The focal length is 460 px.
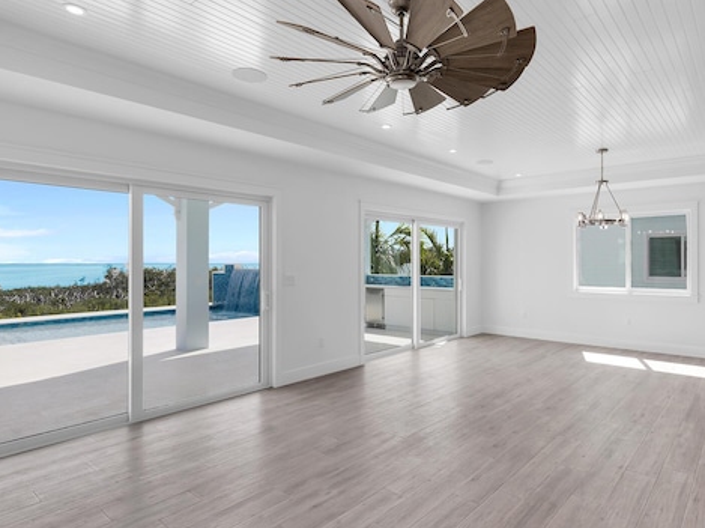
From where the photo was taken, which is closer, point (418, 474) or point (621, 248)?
point (418, 474)

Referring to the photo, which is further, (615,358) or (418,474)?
(615,358)

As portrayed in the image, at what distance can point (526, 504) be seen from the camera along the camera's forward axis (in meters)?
2.60

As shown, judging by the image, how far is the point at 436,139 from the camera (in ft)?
17.0

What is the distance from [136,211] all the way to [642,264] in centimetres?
698

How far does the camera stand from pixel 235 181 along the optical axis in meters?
4.87

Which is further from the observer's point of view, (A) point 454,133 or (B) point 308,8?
(A) point 454,133

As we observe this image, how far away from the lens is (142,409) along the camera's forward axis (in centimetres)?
427

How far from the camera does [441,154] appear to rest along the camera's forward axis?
19.4ft

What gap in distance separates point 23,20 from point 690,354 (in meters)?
8.09

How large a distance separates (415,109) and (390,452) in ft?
7.91

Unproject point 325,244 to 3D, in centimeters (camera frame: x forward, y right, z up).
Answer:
(580, -31, 24)

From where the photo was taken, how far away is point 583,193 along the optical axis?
7255 millimetres

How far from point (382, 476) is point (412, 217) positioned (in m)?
4.57

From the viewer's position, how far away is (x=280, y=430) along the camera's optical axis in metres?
3.91

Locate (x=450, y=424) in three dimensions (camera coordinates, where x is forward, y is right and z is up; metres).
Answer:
(3.91, 0.85, -1.38)

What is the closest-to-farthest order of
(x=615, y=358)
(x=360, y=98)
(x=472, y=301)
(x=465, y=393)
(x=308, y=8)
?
(x=308, y=8) < (x=360, y=98) < (x=465, y=393) < (x=615, y=358) < (x=472, y=301)

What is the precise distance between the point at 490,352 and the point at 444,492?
14.2 feet

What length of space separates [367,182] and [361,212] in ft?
1.41

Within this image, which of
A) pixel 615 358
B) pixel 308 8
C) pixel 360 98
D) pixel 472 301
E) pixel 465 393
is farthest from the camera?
pixel 472 301

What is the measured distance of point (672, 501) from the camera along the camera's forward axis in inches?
100

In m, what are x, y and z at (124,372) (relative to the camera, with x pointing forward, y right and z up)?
(4.29, -1.98, -0.95)

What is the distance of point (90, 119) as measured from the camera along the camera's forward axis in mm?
3933
